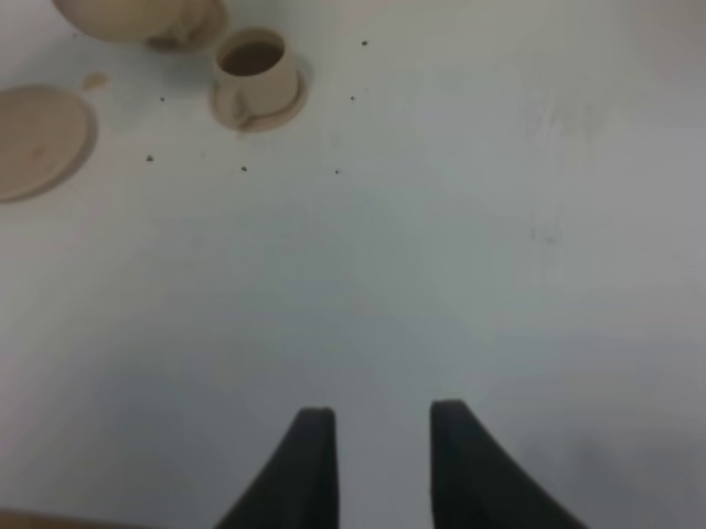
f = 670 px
TCP lateral offset to the round lid located at (45, 121)	left by 20.9 cm
gripper approach offset of the round lid located at (45, 121)	38.7 cm
